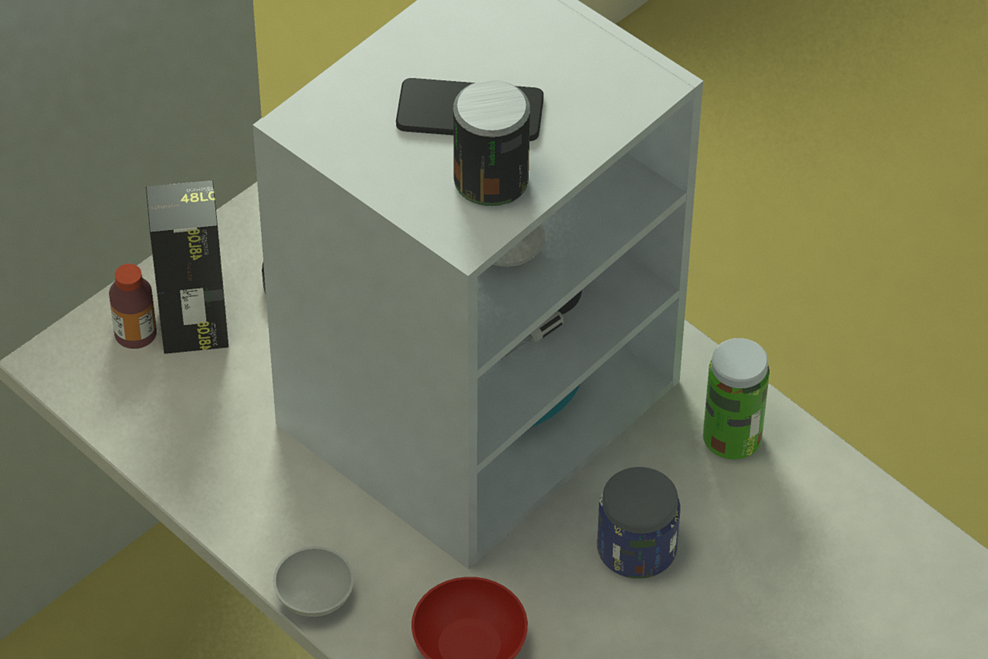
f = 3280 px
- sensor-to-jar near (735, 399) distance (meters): 3.5
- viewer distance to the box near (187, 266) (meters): 3.6
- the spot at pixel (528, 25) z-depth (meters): 3.4
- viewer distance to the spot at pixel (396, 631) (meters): 3.5
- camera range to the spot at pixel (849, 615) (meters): 3.5
